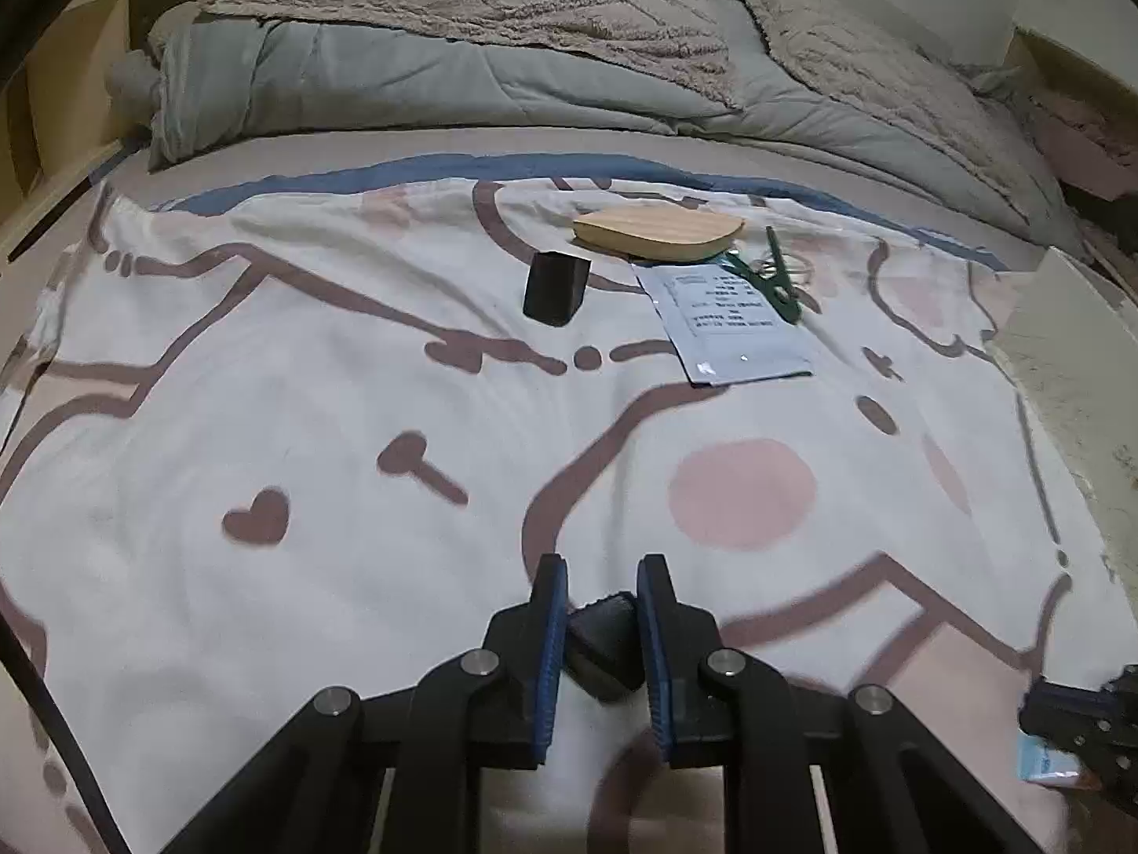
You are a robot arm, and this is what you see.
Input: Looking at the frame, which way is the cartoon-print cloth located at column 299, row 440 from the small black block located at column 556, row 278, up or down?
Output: Down
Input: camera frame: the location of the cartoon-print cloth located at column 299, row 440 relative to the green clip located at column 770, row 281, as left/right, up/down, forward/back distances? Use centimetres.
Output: Left 20.2 centimetres, down 8.8 centimetres, back 8.9 centimetres
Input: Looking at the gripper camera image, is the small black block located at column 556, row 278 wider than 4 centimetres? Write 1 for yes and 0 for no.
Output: 0
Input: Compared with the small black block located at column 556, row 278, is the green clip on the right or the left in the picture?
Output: Right
